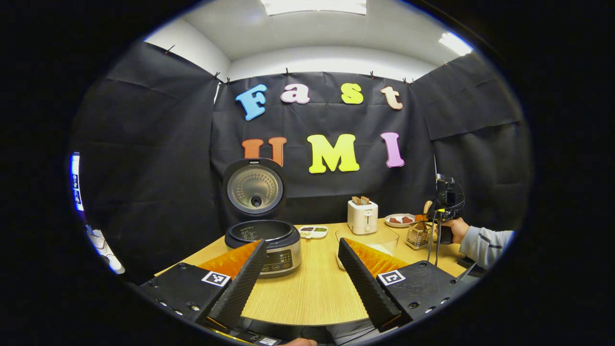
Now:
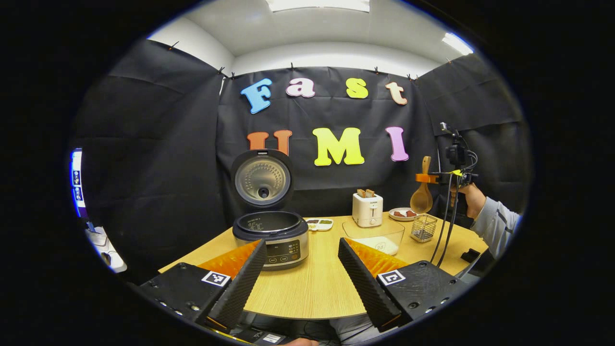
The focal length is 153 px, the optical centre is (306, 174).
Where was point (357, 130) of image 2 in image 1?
[352, 137]
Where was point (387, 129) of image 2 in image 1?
[382, 135]
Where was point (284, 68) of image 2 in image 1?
[279, 74]
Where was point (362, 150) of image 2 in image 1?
[357, 156]
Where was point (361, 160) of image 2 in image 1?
[356, 167]
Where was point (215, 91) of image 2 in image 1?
[210, 96]
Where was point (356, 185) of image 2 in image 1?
[351, 192]
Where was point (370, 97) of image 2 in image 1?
[365, 103]
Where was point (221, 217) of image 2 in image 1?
[215, 223]
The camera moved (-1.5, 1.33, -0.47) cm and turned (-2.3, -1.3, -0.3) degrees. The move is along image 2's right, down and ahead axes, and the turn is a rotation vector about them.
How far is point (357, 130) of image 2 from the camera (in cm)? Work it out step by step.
In image 1: (352, 137)
Lens distortion: too large to triangulate
Estimated depth ~ 99.9 cm
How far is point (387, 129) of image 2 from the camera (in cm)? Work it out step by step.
In image 1: (382, 135)
Lens distortion: too large to triangulate
Estimated depth ~ 97.0 cm
